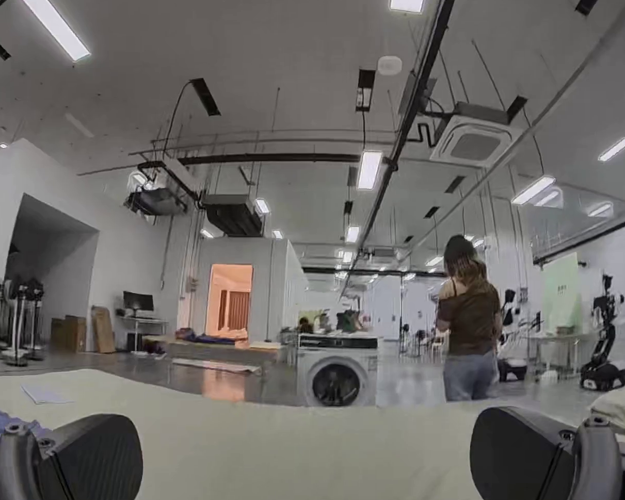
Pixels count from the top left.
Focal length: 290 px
<question>checking depth order, the spot at pixel x=361, y=380 or the spot at pixel x=414, y=190 nearer the camera?
a. the spot at pixel x=361, y=380 b. the spot at pixel x=414, y=190</question>
<answer>a. the spot at pixel x=361, y=380</answer>
<question>Please report the distance between the lens and the spot at pixel x=208, y=143.
a. 6.82 m b. 10.09 m</question>
<answer>a. 6.82 m</answer>
<question>How much is the distance from the spot at pixel x=276, y=95 to the spot at pixel x=159, y=193?
a. 3.22 m b. 6.71 m c. 1.55 m d. 13.98 m</question>
<answer>a. 3.22 m</answer>
<question>Tell me the distance from the viewpoint to the spot at pixel x=159, y=193.
a. 5.76 m b. 10.96 m</question>
<answer>a. 5.76 m</answer>
<question>Find the depth of the spot at pixel x=114, y=297.
a. 7.19 m b. 10.32 m c. 5.01 m</question>
<answer>c. 5.01 m</answer>
<question>Give me the depth of the spot at pixel x=263, y=92.
a. 1.81 m b. 3.11 m c. 5.34 m</question>
<answer>c. 5.34 m</answer>
<question>Along the viewing direction, how far away is the spot at pixel x=276, y=95?
a. 5.40 m b. 2.40 m c. 3.60 m d. 1.60 m</question>
<answer>a. 5.40 m</answer>
